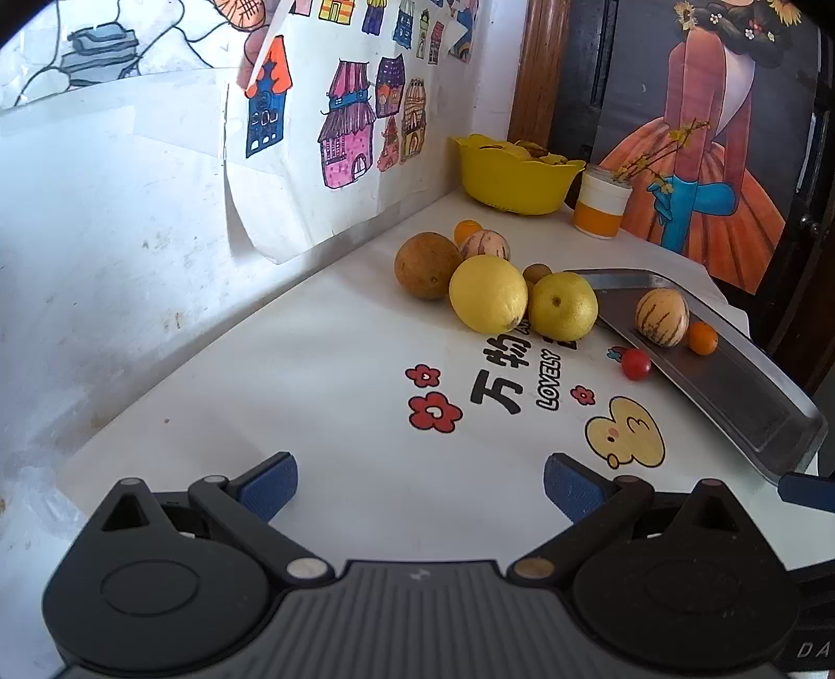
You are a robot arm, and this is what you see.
Query: Exchanging the small brown round fruit at [427, 260] with the orange-and-white cup, does the orange-and-white cup travel toward the image's right or left side?
Result: Left
Query: Under the rule 'ignore the small brown round fruit at [427, 260] unless it is the farther of it and the orange-and-white cup from the lens', is the small brown round fruit at [427, 260] ignored?
Result: Yes
Query: Which way in the image should the orange-and-white cup be dragged so it ends up nearer the small brown round fruit at [427, 260], right or left?
Result: Left
